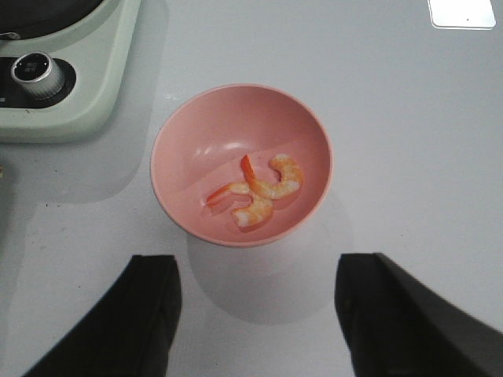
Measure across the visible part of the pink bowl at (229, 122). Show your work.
True span ~ 13.2 cm
Edge pixels: (151, 165), (332, 165)
Span in pixels = 332 - 151 = 181 px
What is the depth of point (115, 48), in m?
0.336
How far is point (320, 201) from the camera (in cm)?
26.6
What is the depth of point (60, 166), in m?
0.353
